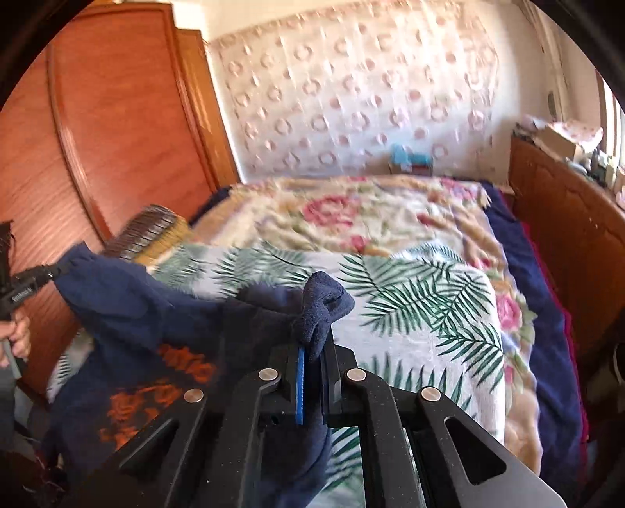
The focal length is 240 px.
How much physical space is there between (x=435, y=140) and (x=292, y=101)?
3.685ft

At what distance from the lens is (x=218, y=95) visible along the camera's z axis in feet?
5.566

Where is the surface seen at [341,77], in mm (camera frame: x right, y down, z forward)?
(232, -1385, 1385)

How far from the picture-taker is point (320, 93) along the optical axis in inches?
59.39

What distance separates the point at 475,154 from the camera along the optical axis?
137.0 centimetres

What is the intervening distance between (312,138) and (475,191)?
4.302 feet

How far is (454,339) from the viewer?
0.237 meters

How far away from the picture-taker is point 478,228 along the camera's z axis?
2.555 feet

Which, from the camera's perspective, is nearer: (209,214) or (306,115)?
(209,214)

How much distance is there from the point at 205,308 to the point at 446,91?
74.65 inches

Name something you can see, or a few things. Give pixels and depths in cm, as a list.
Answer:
- wooden wardrobe (117, 136): 64.9 cm

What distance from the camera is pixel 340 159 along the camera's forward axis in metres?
1.838

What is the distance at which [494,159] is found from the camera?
131.7 centimetres

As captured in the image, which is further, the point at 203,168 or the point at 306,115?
the point at 306,115

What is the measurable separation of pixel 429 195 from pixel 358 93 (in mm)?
1044

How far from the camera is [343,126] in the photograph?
164.8 centimetres

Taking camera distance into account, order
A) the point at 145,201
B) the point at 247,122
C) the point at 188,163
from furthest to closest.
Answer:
1. the point at 247,122
2. the point at 188,163
3. the point at 145,201

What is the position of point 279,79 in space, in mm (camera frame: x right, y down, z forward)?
(-232, -1480, 1497)
